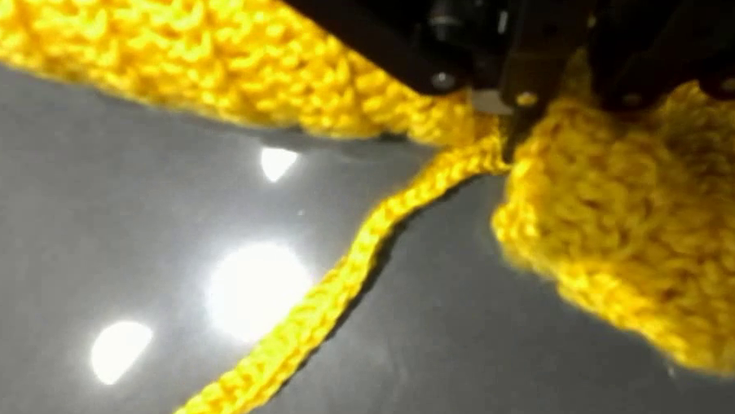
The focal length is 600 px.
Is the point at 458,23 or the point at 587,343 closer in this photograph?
the point at 458,23

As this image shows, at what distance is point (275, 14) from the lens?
0.135 metres

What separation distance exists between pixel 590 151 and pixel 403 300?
80 mm

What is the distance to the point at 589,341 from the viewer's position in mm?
174

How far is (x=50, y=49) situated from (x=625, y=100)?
13.5 centimetres

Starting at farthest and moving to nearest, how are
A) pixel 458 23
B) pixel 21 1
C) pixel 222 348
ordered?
pixel 222 348 > pixel 21 1 > pixel 458 23

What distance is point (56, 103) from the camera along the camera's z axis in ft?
0.670

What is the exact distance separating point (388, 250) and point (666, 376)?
9.0 cm

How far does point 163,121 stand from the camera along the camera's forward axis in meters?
0.200

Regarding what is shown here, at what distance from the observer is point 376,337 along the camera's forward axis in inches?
7.15

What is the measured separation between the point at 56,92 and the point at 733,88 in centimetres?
19.6

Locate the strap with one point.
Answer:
(323, 297)

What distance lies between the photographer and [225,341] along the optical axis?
0.200m

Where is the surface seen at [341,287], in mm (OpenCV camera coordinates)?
(-7, 24, 180)

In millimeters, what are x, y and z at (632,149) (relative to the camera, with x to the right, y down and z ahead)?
(55, -12, 119)

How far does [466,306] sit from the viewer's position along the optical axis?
0.178 metres

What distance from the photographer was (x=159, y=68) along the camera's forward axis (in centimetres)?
14.8

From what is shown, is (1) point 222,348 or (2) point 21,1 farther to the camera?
(1) point 222,348
